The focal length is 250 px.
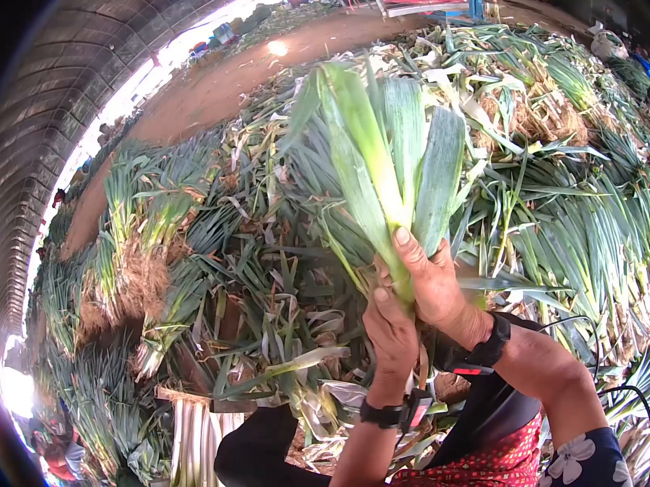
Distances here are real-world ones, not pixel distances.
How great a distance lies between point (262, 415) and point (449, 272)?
2.051 ft

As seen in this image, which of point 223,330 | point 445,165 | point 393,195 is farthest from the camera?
point 223,330

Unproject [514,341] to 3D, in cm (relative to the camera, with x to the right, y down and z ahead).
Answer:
(23.2, 12.2, 22.4)

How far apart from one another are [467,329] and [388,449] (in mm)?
209

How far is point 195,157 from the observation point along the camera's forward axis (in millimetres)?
1448

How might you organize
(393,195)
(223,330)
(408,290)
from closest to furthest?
(393,195), (408,290), (223,330)

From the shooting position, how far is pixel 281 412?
59.9cm

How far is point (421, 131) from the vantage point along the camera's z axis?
0.647 feet

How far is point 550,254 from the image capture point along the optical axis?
0.591 metres

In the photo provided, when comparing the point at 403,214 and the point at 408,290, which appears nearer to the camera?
the point at 403,214

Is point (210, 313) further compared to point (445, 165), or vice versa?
point (210, 313)

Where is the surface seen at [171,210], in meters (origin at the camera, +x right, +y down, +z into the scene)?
(-0.836, -0.179, 1.153)

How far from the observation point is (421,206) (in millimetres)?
216

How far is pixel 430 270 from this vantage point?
8.84 inches

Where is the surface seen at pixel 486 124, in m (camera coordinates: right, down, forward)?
(0.668, -0.521, 0.805)

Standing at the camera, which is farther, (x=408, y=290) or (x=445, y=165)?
(x=408, y=290)

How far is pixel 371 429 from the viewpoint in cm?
25.1

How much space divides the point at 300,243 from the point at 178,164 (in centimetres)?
106.0

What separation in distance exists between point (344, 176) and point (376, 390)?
0.851ft

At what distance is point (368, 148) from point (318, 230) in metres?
0.662

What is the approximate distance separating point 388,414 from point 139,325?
155.4 cm

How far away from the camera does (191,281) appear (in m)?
1.064

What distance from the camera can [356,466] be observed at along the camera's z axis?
23.4cm
